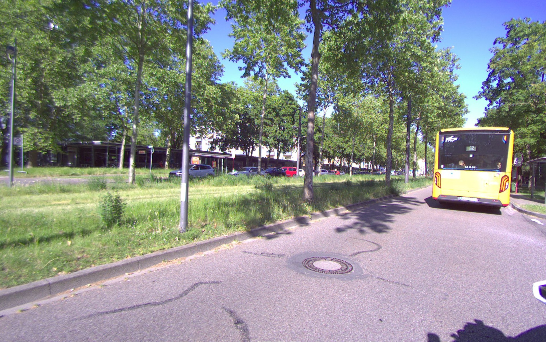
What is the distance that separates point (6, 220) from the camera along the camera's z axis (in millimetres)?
5238

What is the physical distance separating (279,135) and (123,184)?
36.5 metres

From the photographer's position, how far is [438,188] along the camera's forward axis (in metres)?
11.4

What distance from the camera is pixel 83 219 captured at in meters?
5.80

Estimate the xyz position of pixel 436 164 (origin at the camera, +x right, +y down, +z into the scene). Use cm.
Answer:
(658, -35, 1141)

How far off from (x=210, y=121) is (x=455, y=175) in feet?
108

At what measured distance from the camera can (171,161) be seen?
50.4 m

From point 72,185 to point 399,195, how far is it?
688 inches

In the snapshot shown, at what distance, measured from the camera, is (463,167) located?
1090cm

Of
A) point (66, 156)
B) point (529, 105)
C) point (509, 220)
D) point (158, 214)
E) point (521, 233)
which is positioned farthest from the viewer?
point (66, 156)

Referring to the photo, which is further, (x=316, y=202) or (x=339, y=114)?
(x=339, y=114)

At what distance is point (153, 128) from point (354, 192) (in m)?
64.1

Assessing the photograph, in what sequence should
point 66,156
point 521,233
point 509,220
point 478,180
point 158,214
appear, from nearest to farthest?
point 158,214 < point 521,233 < point 509,220 < point 478,180 < point 66,156

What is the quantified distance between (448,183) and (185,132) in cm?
1047

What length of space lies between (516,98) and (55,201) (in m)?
35.4

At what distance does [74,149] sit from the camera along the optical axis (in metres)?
45.1

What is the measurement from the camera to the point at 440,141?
37.3 feet

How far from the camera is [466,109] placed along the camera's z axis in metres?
39.3

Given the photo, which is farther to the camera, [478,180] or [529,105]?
[529,105]

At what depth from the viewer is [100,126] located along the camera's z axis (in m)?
63.1

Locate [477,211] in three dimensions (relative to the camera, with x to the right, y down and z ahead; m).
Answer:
(7.98, 1.45, 11.05)

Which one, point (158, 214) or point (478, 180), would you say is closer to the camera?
point (158, 214)

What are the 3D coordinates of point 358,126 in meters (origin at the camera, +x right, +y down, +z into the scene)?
(14.82, -8.05, 49.93)
